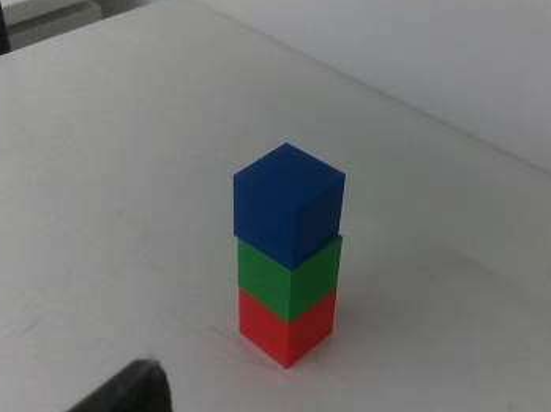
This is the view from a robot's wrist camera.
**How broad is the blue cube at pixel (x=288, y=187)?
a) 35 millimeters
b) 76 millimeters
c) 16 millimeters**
b)

